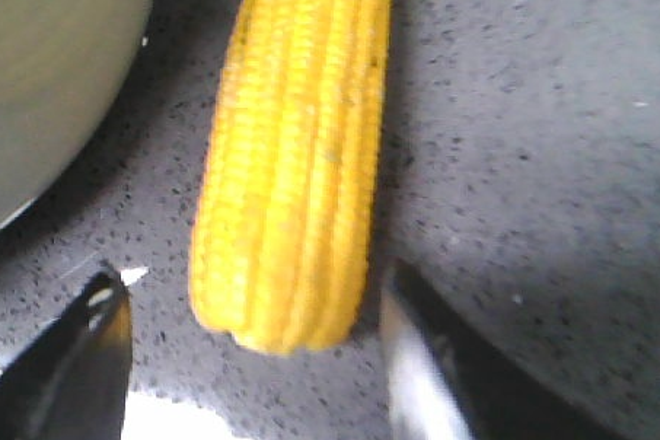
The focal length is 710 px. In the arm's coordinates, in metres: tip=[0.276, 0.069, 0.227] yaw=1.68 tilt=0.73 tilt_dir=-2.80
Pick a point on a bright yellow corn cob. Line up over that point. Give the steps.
Bright yellow corn cob: pixel (279, 258)
Where the gripper would land: (317, 337)
Error right in the image ≈ -0.008 m
Error up in the image ≈ 0.019 m
Image right, in the arm's axes = (cos(yaw), sin(yaw)) = (cos(1.68), sin(1.68)) = (-0.109, 0.994)
Image up, in the arm's axes = (-sin(yaw), cos(yaw)) = (-0.994, -0.109)
Move = error right × image right + error up × image up = -0.008 × (-0.109, 0.994) + 0.019 × (-0.994, -0.109) = (-0.018, -0.010) m
Goal = tip + move = (0.276, 0.069) + (-0.018, -0.010) = (0.258, 0.059) m
Length of the move = √((-0.018)² + (-0.010)²) = 0.021 m
Lined up to begin with (within 0.02 m)? 0.021 ≥ 0.02, so no
